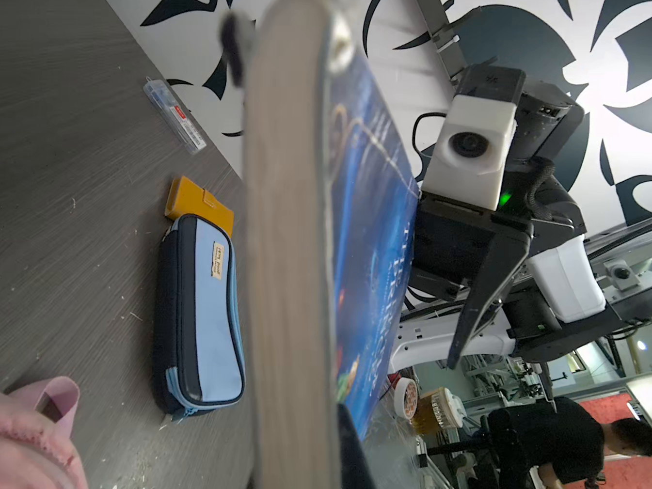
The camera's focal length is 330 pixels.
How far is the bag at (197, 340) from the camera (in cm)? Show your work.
True span ~ 22.8 cm
Edge pixels: (191, 214), (201, 413)
Apparent span = sqrt((201 - 191)**2 + (413 - 214)**2) = 199 px
Distance = focal length * true span / apparent span = 330 * 22.8 / 199 = 37.8 cm
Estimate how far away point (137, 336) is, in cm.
35.9
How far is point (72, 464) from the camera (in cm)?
22.1
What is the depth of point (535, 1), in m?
0.522
